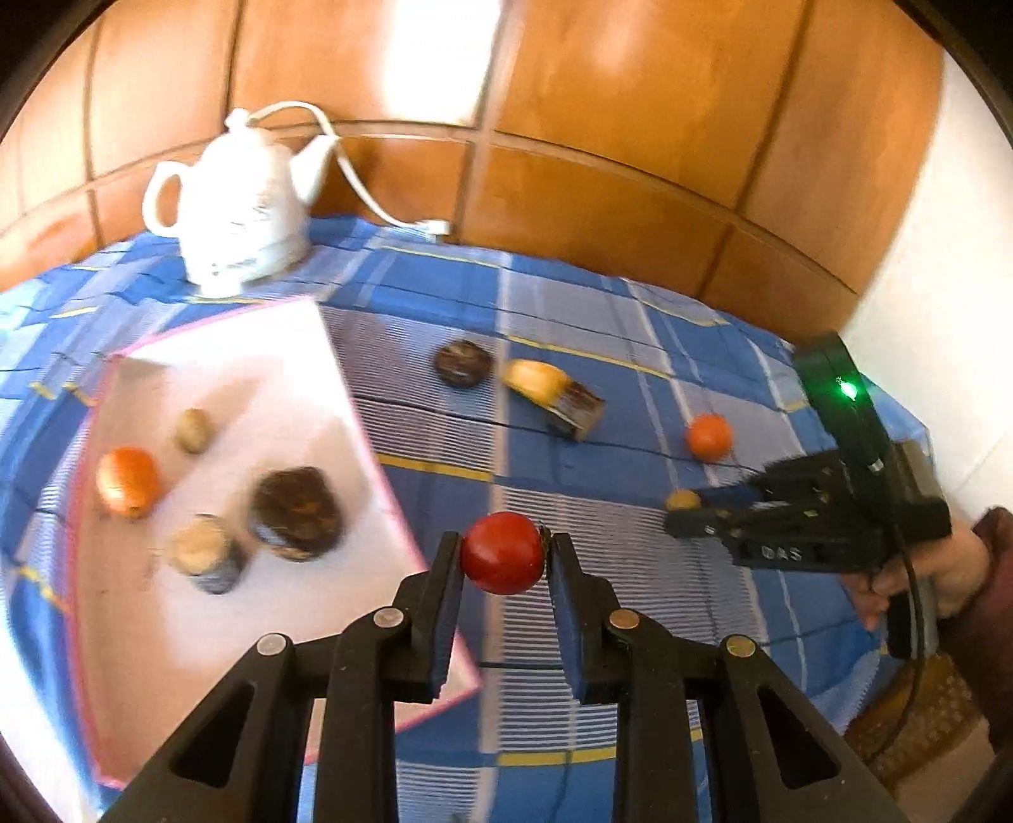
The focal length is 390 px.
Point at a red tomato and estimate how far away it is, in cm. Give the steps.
Position in the image: (504, 552)
Endpoints: (503, 511), (503, 595)
Size in the image = 595 - 511 = 84 px
Physical size ~ 2.5 cm
Distance = focal length * physical size / size in the image = 390 * 2.5 / 84 = 11.6 cm
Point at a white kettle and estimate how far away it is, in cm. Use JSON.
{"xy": [238, 203], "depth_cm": 25.2}
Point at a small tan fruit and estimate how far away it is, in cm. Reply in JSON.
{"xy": [192, 431], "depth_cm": 17.6}
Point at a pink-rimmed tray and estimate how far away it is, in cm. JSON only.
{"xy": [354, 538], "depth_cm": 18.3}
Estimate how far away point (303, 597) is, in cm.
15.6
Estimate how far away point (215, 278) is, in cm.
29.4
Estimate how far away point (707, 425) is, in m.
0.275
